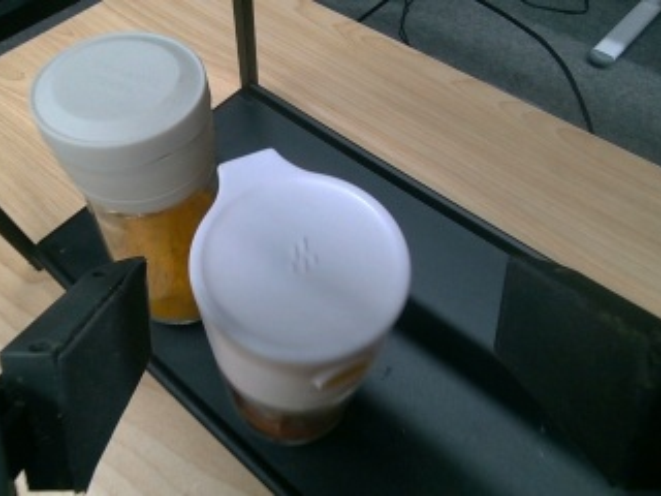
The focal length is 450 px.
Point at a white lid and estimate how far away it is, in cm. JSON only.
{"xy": [120, 98], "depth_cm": 13.8}
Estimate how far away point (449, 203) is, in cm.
28.6
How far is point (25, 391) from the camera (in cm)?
6.2
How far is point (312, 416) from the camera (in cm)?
15.7
